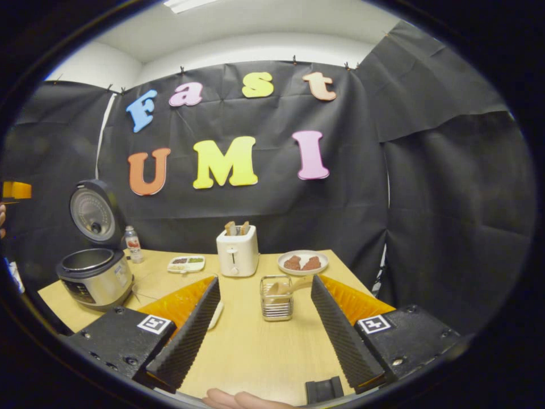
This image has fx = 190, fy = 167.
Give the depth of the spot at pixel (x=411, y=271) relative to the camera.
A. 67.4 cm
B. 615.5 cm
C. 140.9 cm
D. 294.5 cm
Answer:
A
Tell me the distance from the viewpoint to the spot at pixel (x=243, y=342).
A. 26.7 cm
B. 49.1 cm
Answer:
A
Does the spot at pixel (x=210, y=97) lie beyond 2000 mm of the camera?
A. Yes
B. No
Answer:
B
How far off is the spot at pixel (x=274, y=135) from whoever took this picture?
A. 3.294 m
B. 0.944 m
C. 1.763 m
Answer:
B
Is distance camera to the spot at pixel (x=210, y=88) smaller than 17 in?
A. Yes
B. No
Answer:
B
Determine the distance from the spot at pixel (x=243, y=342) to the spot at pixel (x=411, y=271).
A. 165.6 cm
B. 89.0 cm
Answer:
B
